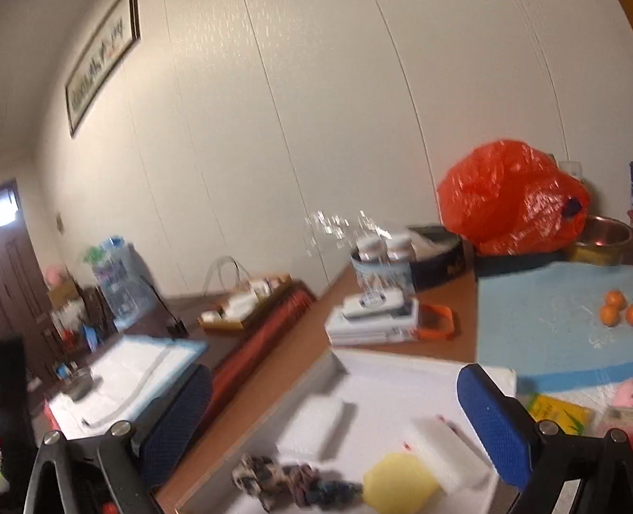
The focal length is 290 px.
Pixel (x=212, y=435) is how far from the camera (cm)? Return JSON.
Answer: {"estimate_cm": 33.0}
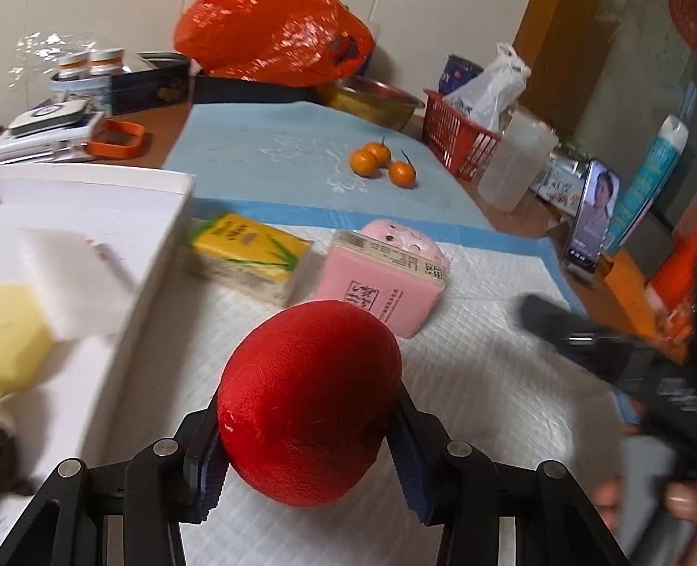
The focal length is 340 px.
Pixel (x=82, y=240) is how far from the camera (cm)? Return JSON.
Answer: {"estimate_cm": 16.9}
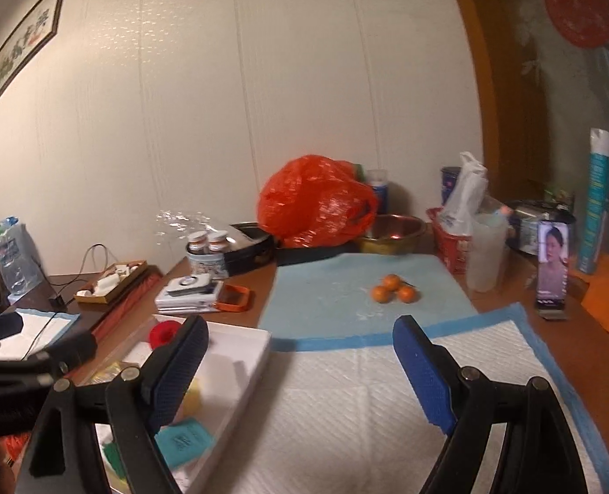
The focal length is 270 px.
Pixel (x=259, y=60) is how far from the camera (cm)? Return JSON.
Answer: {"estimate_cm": 69.5}
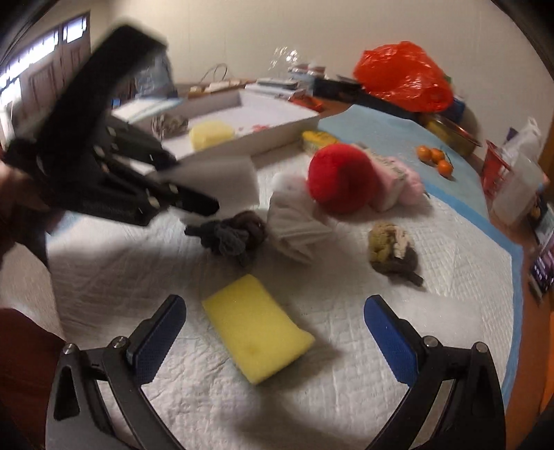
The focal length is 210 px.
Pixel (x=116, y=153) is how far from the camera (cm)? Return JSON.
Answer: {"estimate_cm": 12.7}
